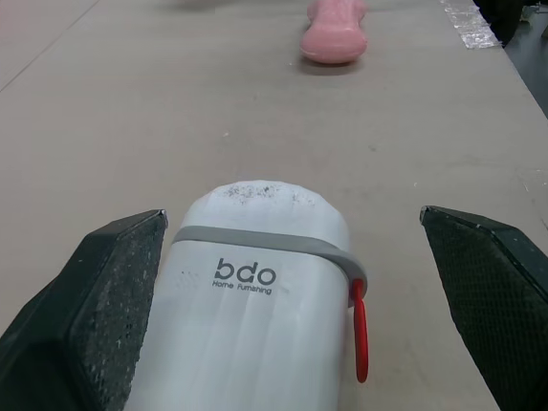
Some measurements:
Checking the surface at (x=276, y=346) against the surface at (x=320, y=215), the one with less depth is the surface at (x=276, y=346).
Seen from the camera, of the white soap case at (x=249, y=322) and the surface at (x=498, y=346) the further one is the white soap case at (x=249, y=322).
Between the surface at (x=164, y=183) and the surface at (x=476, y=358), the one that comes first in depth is the surface at (x=476, y=358).
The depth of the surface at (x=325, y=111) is 239 mm.
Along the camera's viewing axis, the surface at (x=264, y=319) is 107 mm out.
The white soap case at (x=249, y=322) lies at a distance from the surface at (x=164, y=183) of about 120 mm.
